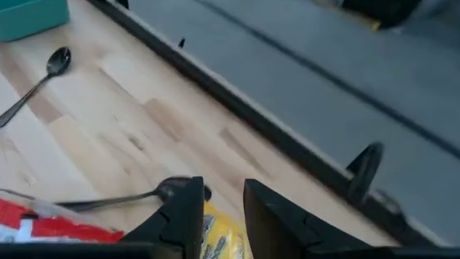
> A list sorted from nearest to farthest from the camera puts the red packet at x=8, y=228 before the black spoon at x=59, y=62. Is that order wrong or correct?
correct
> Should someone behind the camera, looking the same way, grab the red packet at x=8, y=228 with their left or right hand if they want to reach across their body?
right
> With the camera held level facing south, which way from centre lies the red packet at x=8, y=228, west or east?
east
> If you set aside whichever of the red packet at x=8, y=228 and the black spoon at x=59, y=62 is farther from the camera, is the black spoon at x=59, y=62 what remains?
no
